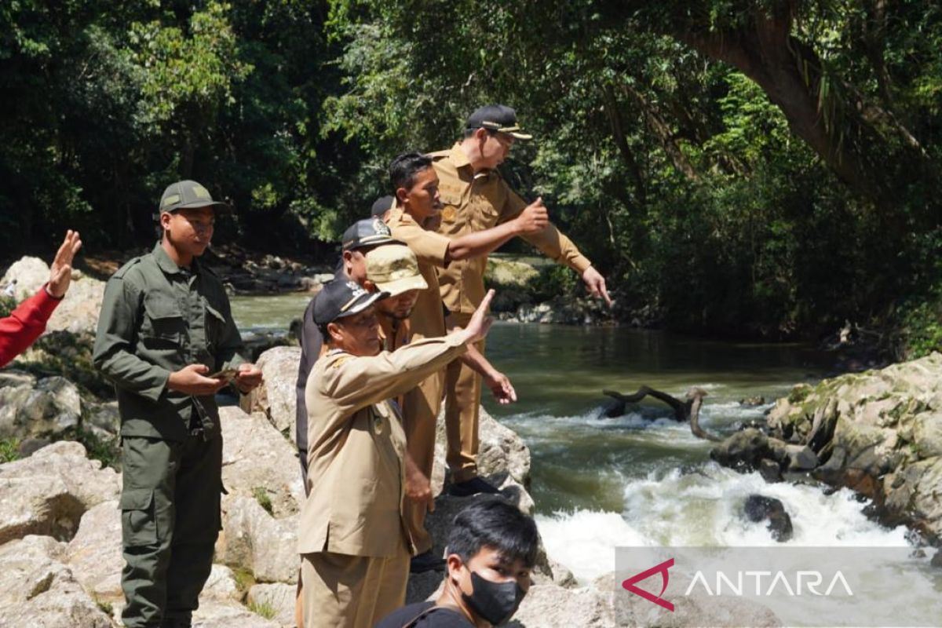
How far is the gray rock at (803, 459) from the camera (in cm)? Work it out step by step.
Endpoints: (786, 457), (817, 457)
Real size ≈ 29.8 cm
Size in pixels = 817 - 786 = 31 px
Focal length ≈ 1180 px
Depth = focal length × real size / size in pixels = 1180 × 29.8 / 31 = 1134.3 cm
